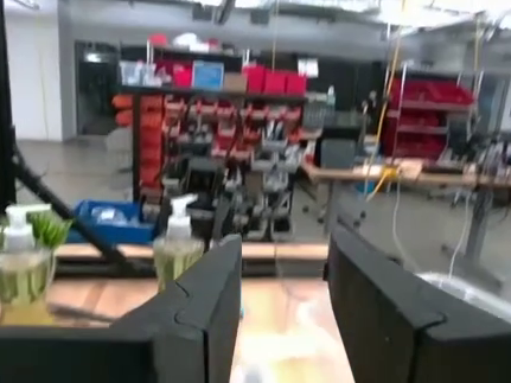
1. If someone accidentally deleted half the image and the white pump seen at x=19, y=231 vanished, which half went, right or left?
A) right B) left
B) left
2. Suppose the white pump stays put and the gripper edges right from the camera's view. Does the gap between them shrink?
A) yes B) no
B) no
